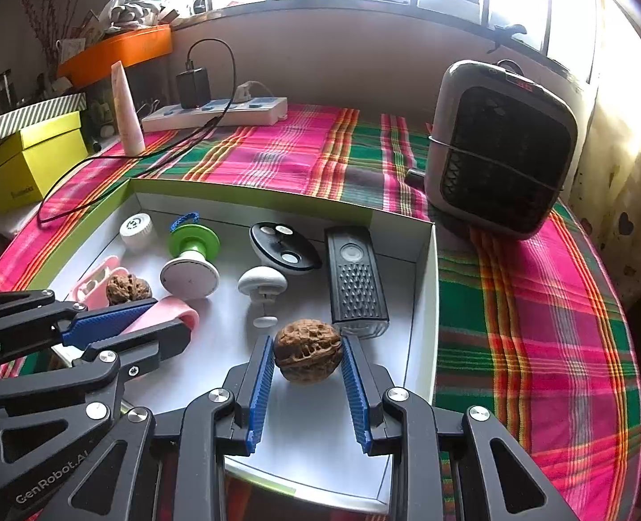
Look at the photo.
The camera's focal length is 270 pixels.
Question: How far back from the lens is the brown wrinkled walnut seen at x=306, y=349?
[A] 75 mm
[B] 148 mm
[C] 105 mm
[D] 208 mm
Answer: [C]

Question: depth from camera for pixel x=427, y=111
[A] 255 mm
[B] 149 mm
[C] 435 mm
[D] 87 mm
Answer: [C]

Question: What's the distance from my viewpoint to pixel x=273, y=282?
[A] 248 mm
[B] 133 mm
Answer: [B]

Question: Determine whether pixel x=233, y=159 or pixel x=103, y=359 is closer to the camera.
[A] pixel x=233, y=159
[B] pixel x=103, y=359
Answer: [B]

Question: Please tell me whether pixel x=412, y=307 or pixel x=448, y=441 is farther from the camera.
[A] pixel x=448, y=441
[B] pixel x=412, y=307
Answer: [B]

